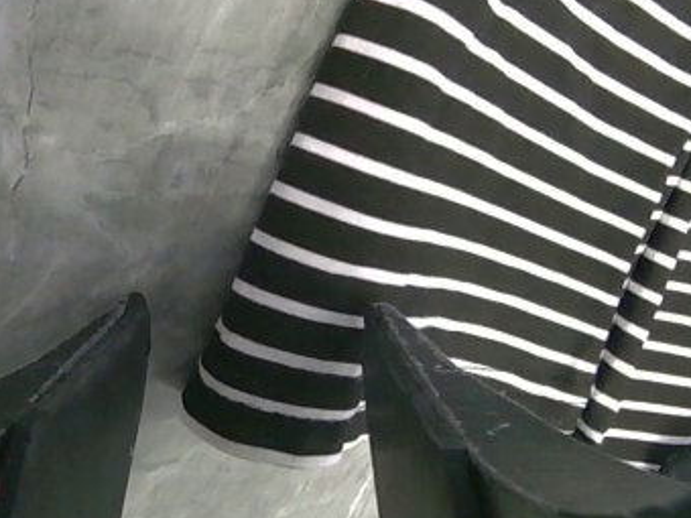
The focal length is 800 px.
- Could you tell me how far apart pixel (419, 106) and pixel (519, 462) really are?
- about 83 millimetres
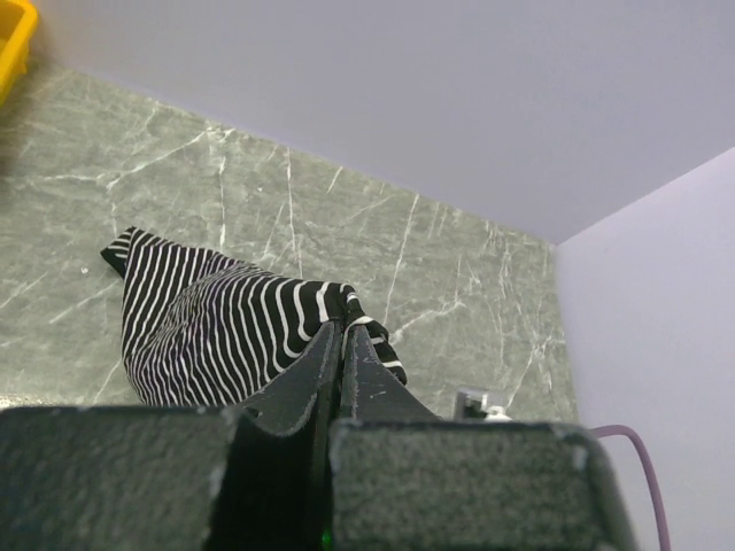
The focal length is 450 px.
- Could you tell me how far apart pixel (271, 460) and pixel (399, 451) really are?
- about 19 millimetres
